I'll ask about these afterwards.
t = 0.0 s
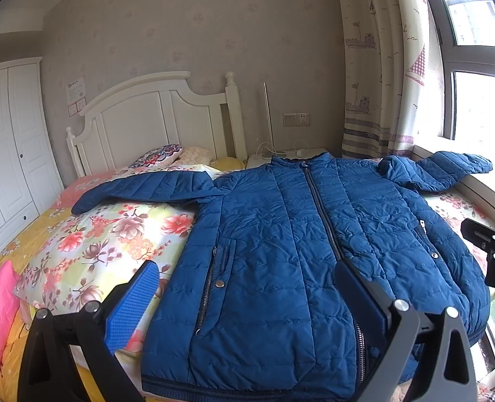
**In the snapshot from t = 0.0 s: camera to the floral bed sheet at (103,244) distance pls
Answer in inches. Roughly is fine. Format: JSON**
{"estimate_in": 14}

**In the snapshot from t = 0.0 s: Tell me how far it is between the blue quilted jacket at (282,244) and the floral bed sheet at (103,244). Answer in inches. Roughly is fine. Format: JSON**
{"estimate_in": 14}

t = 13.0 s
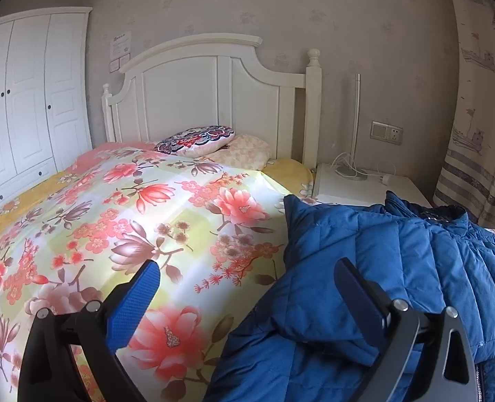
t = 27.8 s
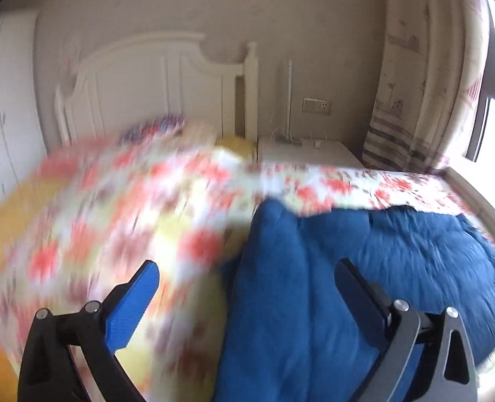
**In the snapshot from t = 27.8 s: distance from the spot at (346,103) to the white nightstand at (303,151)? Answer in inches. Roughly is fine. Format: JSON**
{"estimate_in": 17}

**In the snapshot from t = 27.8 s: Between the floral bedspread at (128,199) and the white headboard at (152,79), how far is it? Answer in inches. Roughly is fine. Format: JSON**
{"estimate_in": 39}

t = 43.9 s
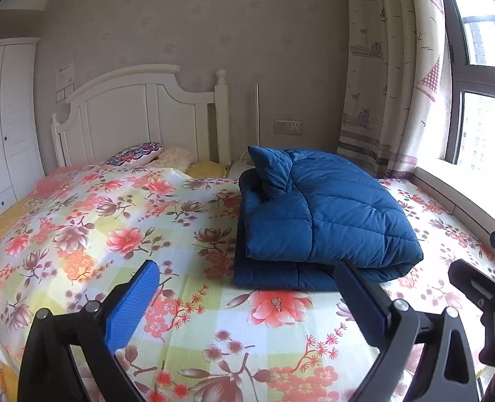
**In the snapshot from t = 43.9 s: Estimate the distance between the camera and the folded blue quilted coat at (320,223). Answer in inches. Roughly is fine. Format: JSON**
{"estimate_in": 8}

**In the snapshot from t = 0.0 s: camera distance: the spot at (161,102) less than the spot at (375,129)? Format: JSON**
{"estimate": false}

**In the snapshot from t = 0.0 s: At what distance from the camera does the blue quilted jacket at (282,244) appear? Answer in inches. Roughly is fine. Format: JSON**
{"estimate_in": 14}

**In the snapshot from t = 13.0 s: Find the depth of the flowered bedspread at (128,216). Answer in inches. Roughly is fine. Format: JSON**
{"estimate_in": 9}

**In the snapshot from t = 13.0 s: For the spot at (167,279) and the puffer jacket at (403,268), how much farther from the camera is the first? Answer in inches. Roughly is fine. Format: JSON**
{"estimate_in": 2}

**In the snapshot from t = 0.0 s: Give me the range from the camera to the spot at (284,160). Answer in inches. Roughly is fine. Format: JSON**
{"estimate_in": 26}

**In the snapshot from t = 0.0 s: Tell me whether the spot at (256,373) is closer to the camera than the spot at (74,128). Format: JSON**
{"estimate": true}

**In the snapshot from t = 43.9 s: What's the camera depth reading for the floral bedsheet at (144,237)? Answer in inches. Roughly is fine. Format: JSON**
{"estimate_in": 14}

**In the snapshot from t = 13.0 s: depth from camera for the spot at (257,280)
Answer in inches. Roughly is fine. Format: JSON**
{"estimate_in": 8}

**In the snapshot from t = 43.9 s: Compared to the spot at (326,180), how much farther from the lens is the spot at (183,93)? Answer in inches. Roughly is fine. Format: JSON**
{"estimate_in": 32}

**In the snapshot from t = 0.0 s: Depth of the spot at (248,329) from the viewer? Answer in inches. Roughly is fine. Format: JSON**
{"estimate_in": 9}

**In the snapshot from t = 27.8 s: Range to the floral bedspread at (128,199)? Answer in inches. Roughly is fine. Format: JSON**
{"estimate_in": 13}

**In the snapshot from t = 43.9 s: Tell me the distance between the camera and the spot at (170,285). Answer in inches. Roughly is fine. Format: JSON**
{"estimate_in": 10}

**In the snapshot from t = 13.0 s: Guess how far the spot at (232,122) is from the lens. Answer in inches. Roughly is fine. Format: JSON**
{"estimate_in": 40}

